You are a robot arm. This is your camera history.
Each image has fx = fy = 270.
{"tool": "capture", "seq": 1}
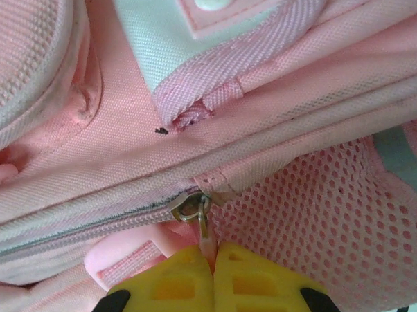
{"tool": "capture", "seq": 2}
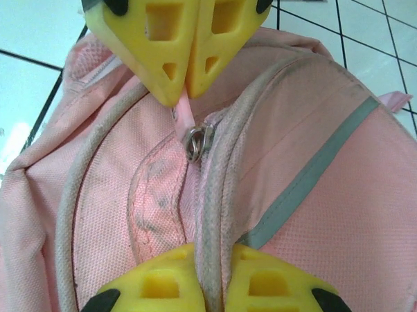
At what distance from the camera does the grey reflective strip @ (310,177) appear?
5.5 inches.
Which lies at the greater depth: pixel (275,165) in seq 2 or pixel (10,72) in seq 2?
Pixel (10,72) in seq 2.
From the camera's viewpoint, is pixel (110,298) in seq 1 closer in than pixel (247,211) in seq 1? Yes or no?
Yes.
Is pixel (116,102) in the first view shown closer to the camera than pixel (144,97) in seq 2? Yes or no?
Yes.
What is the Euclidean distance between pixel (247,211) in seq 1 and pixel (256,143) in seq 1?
1.3 inches.
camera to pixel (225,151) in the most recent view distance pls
3.1 inches.
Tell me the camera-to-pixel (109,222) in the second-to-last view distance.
3.7 inches.
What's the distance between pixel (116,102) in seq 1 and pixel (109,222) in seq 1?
1.7 inches.
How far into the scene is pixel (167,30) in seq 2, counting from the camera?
3.3 inches.
